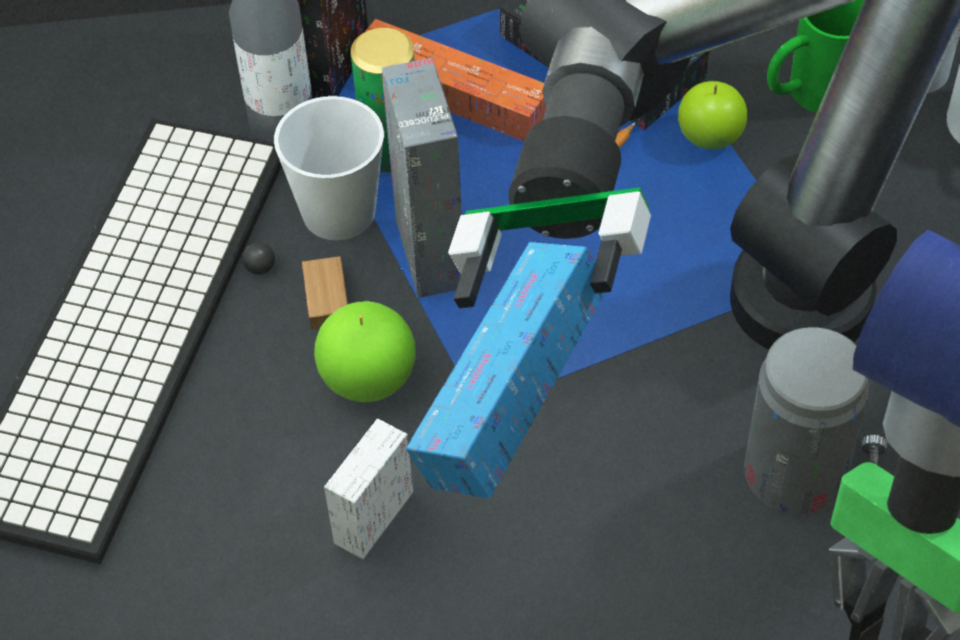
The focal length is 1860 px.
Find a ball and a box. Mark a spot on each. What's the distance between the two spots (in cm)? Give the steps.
Ball: pixel (258, 258), depth ≈ 156.8 cm
Box: pixel (506, 371), depth ≈ 115.9 cm
Offset in the image plane ≈ 22.0 cm
Depth offset = 156.8 - 115.9 = 40.9 cm
Straight-line distance = sqrt(offset in the image plane^2 + depth offset^2) = sqrt(22.0^2 + 40.9^2) = 46.4 cm
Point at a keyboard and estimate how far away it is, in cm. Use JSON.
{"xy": [126, 335], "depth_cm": 153.7}
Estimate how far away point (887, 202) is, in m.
1.62
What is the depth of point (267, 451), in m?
1.48
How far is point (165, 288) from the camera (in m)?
1.56
